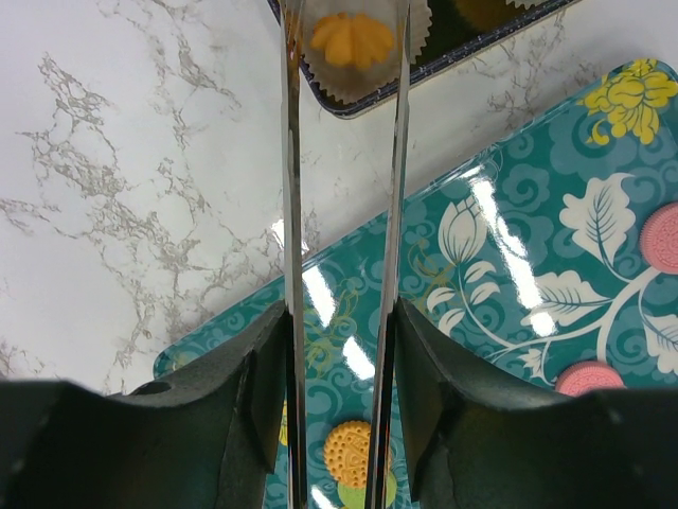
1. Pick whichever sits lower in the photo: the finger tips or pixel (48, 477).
pixel (48, 477)
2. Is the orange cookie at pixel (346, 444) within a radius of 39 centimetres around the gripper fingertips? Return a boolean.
true
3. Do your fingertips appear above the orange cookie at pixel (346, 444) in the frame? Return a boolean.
true
